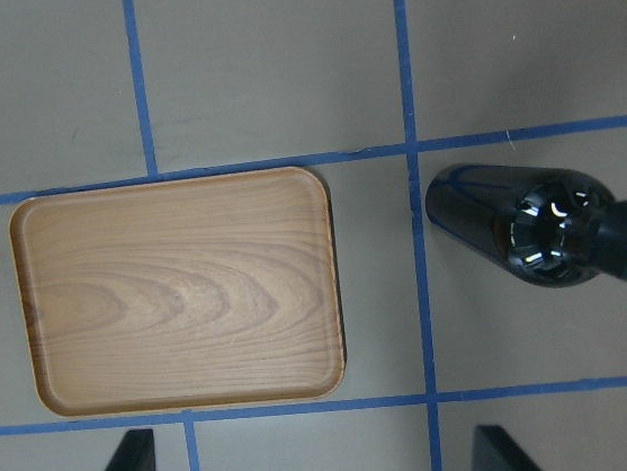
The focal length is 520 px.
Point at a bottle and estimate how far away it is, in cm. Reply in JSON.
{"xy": [551, 225], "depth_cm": 29.6}
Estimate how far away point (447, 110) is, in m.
0.47
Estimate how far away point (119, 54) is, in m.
0.48
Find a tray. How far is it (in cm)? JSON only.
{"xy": [185, 293], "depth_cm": 51.0}
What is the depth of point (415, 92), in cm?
47.0
